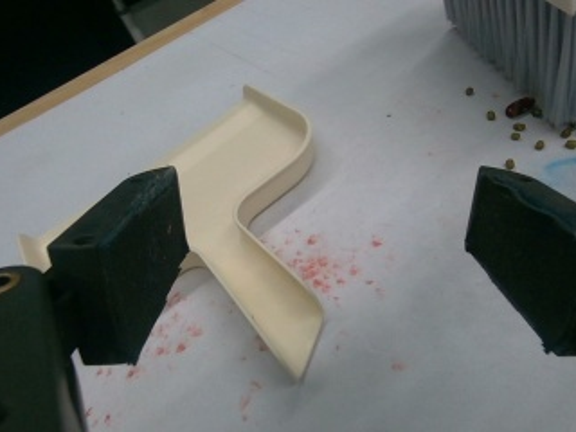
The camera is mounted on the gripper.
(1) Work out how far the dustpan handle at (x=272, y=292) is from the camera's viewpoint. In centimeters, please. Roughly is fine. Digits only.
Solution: 18
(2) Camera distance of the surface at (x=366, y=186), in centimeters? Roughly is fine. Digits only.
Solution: 21
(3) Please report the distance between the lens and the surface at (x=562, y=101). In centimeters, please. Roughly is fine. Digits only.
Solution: 19
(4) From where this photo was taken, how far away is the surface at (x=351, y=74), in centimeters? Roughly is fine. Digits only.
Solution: 28
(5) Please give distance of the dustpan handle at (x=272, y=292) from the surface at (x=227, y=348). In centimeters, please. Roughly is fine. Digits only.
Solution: 3
